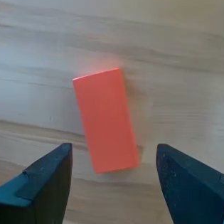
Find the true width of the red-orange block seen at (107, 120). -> Just about 29 millimetres.
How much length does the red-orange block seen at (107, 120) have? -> My estimate is 61 millimetres.
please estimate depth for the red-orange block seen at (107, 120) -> Depth: 138 millimetres.
